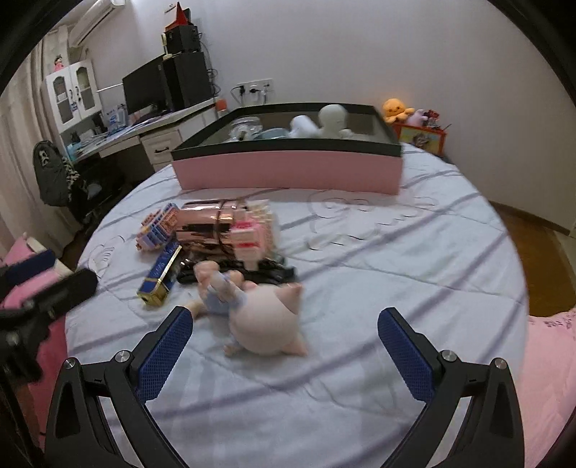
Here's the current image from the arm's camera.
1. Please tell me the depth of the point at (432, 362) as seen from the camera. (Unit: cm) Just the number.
5.8
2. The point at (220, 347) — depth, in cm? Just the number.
12.2
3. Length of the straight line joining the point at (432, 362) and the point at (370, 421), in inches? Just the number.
2.0
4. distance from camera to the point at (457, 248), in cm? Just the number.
15.0
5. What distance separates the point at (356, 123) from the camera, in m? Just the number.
0.352
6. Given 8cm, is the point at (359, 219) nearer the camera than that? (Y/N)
N
